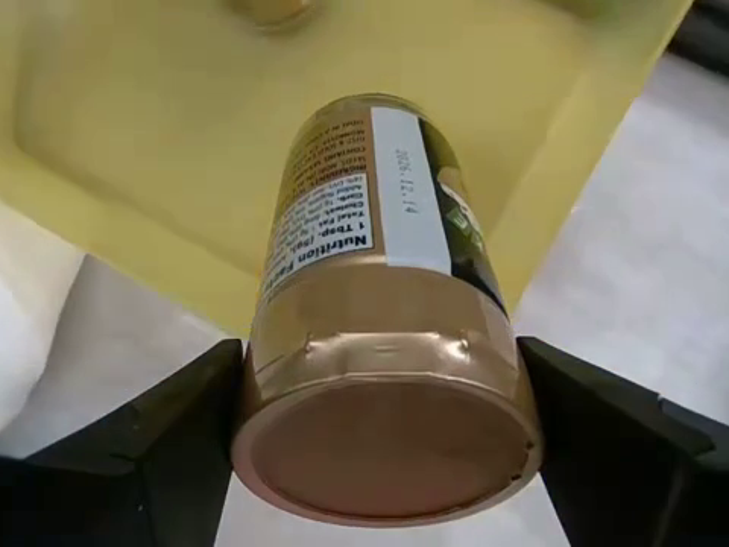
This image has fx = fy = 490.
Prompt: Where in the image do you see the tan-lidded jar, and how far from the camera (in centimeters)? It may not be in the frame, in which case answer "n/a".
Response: (x=377, y=373), 7.8 cm

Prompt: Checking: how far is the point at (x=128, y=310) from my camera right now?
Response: 24.4 cm

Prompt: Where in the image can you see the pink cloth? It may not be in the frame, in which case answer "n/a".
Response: n/a

